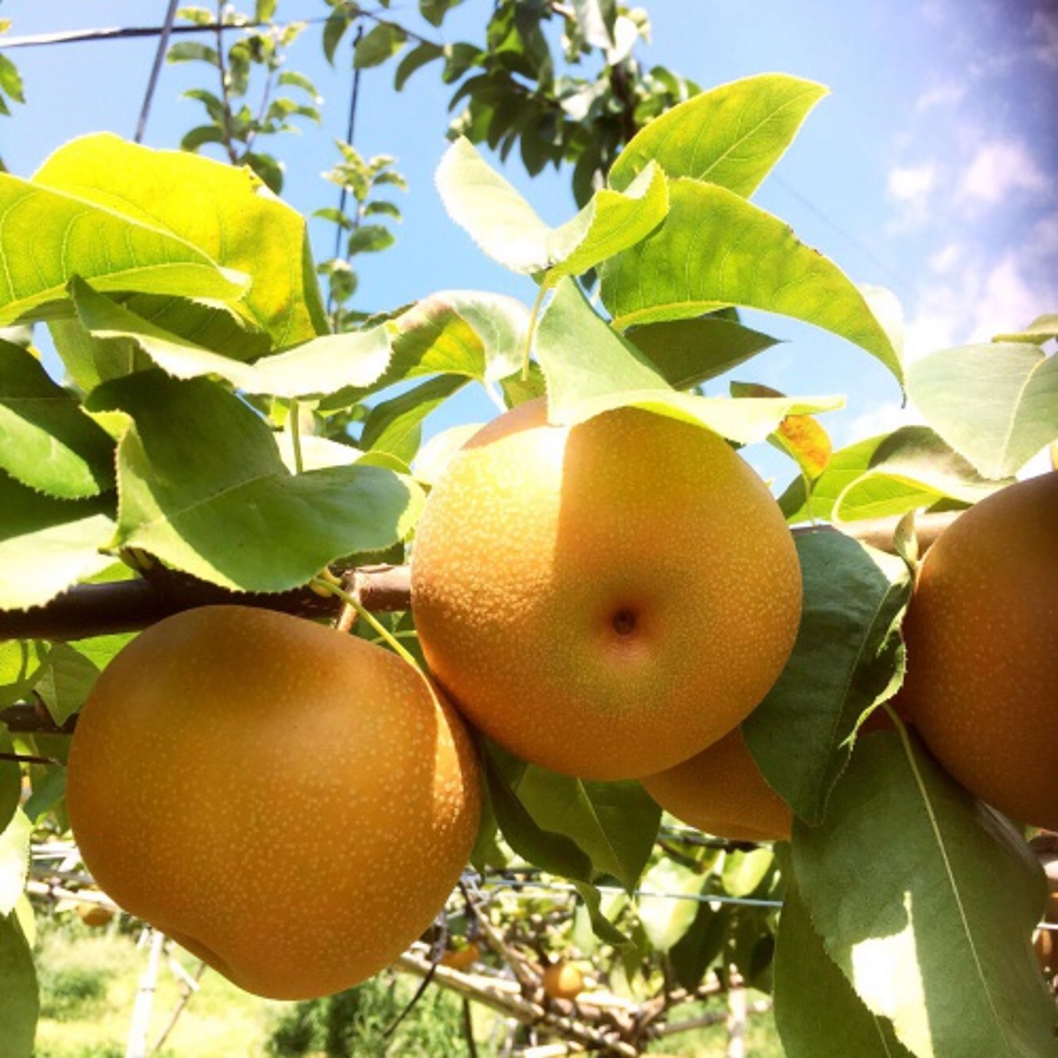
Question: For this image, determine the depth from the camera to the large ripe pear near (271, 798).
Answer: 36 cm

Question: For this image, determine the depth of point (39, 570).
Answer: 33 cm

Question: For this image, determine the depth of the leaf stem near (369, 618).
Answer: 41 cm

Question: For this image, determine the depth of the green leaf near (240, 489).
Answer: 37 cm

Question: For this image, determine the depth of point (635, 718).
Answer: 38 cm

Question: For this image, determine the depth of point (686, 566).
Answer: 38 cm

